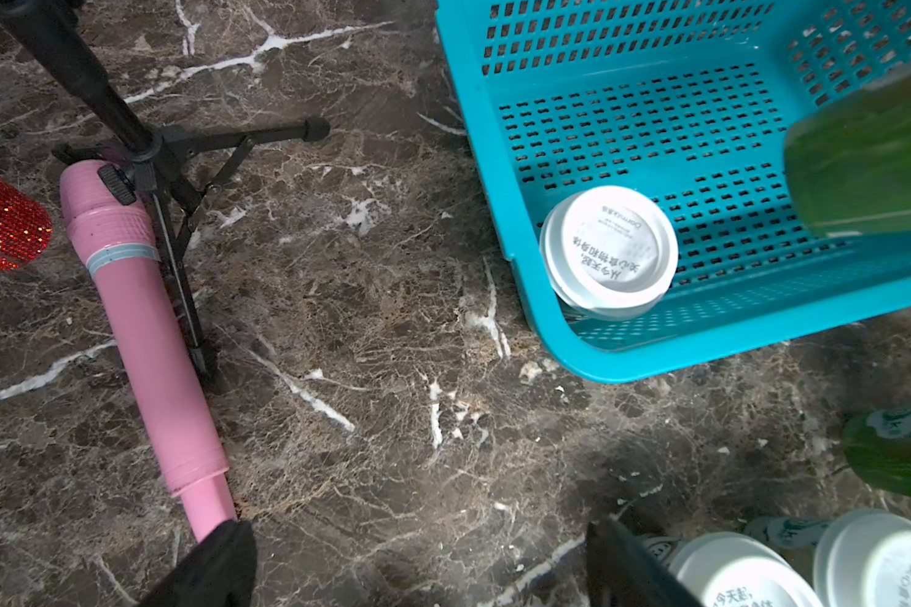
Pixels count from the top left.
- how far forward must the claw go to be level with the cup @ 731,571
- 0.052 m
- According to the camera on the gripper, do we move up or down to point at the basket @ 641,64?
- Up
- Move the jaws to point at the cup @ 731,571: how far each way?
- Right by 0.140 m, down by 0.096 m
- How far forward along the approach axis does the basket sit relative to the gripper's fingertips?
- 0.334 m
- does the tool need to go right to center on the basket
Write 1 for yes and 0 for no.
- 1
